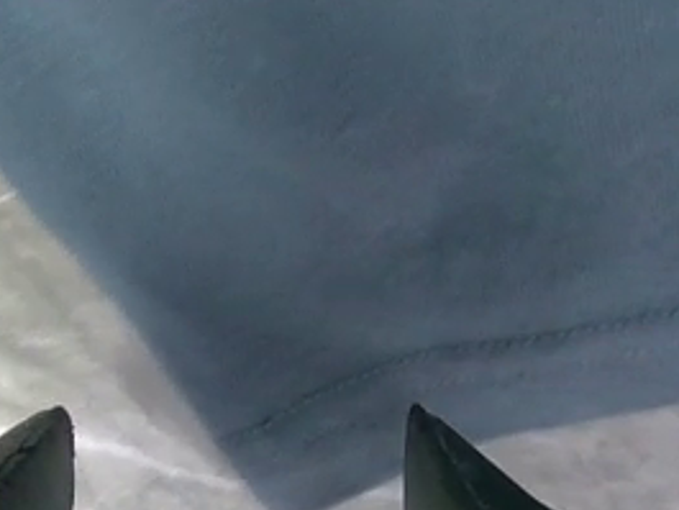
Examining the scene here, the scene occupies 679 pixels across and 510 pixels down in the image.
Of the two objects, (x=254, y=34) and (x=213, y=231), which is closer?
(x=254, y=34)

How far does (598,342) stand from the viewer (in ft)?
0.480

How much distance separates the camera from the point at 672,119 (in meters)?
0.119

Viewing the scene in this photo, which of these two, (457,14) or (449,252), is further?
(449,252)

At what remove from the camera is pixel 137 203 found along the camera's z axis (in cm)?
13.4

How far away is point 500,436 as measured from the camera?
164 millimetres

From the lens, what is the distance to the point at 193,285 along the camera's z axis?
14.4 centimetres

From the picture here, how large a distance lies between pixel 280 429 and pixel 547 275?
0.055 m

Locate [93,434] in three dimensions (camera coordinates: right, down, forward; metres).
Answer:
(-0.043, 0.031, 0.172)

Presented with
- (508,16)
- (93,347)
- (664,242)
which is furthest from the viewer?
(93,347)

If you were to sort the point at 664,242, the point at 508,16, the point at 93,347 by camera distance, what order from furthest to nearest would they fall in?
the point at 93,347, the point at 664,242, the point at 508,16

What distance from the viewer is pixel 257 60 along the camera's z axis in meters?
0.117

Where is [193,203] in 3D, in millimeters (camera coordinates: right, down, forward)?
(-20, -7, 134)

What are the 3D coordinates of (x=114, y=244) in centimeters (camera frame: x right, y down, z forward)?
(-3.2, -0.1, 14.0)

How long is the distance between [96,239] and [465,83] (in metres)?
0.056

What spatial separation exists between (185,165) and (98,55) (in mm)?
18

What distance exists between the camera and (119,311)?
150mm

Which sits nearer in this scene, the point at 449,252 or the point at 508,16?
the point at 508,16

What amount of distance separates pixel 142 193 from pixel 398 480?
7.3cm

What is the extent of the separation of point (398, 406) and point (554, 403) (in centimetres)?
2.4

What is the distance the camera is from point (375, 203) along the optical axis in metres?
0.132

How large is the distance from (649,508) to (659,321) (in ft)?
0.158

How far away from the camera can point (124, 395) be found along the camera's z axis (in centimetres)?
16.4
